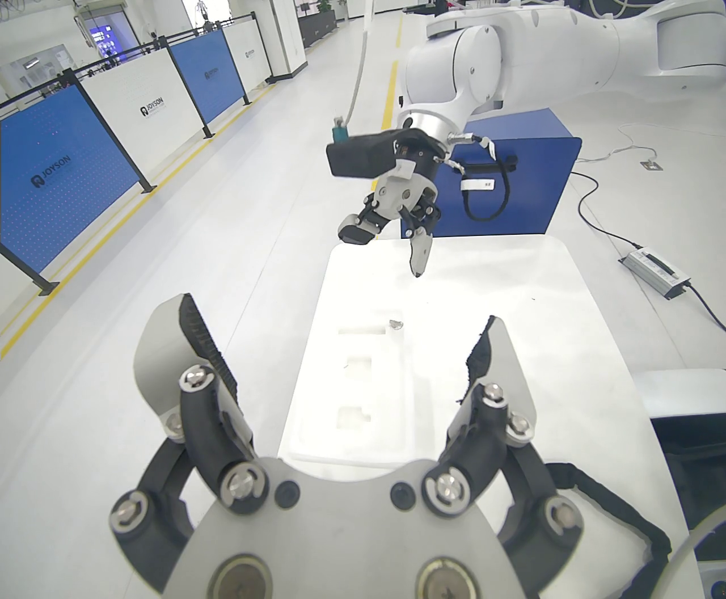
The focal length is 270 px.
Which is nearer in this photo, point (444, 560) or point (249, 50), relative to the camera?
point (444, 560)

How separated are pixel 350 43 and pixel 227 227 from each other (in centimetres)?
639.2

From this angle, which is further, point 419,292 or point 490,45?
point 419,292

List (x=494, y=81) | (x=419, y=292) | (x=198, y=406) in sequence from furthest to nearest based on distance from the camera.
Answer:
(x=419, y=292) → (x=494, y=81) → (x=198, y=406)

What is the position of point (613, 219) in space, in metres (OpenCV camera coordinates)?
(1.578, -0.504, 1.510)

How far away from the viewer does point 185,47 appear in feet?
10.530

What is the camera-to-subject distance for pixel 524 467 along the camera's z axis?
74 millimetres

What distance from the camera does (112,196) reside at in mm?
2503

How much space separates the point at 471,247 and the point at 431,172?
448 mm

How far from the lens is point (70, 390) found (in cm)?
136.0

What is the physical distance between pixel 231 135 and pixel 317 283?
130.43 inches

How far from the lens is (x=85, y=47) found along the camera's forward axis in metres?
3.256

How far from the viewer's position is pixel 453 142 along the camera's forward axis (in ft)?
0.991

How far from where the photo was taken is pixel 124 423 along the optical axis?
1.190 metres

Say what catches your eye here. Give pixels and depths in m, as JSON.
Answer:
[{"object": "key", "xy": [395, 325], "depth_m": 0.543}, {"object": "blue cabinet", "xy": [534, 189], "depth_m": 0.658}]

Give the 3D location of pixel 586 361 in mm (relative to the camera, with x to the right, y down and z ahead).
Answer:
(430, 101, 469)

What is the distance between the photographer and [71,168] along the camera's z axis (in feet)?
6.953

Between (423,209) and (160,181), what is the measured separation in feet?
12.270
